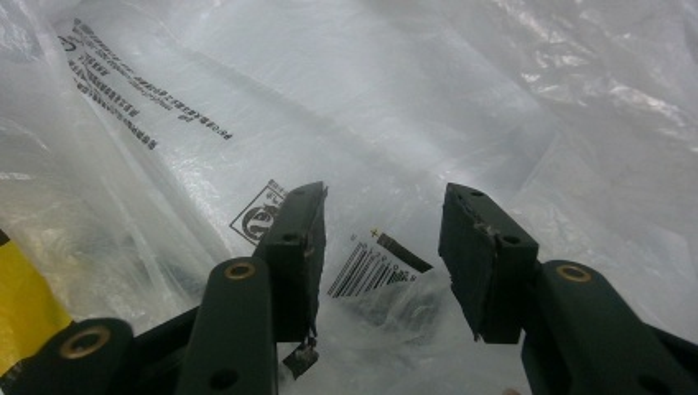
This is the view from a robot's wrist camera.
Question: Does pixel (295, 32) appear closer to the camera than pixel (229, 117) in this picture? Return JSON.
Answer: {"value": false}

Question: Which of these is closer to the viewer: pixel (395, 311) or pixel (341, 106)? Return JSON.
Answer: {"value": "pixel (395, 311)"}

Question: Tell me the distance from the viewpoint to pixel (153, 43). Measure in cm. Round it. Return JSON.
Answer: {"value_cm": 18}

Question: Quick one: depth of pixel (381, 305)? Measure in cm. Round it. Return JSON.
Answer: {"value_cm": 13}

Question: what is distance of pixel (563, 366) to the camera
Measure in cm. Round it. Return JSON.
Answer: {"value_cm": 6}

Question: Estimate, in the real 3D scene, the distance from pixel (295, 32) to pixel (563, 366). Measure in cm. Round it. Return JSON.
Answer: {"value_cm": 19}

